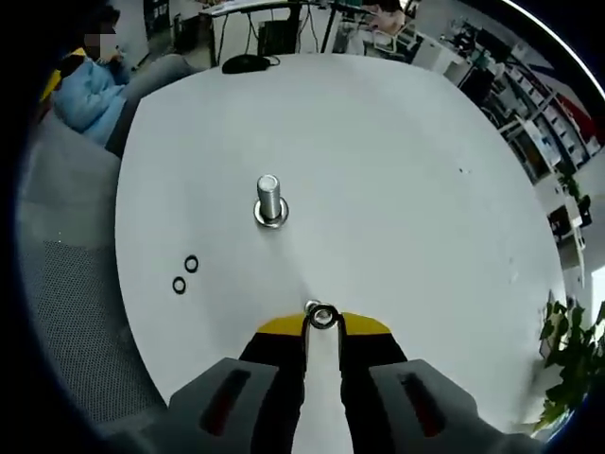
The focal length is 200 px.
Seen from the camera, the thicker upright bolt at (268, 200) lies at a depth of 7 inches.
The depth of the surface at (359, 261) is 8 inches.
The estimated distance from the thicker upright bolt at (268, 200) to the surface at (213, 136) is 7 inches.
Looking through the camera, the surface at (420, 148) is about 12 inches away.
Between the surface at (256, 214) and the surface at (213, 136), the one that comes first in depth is the surface at (256, 214).
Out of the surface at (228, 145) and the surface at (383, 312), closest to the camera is the surface at (383, 312).
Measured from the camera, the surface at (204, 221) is 8 inches away.
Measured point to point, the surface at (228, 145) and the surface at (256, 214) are 5 inches apart.
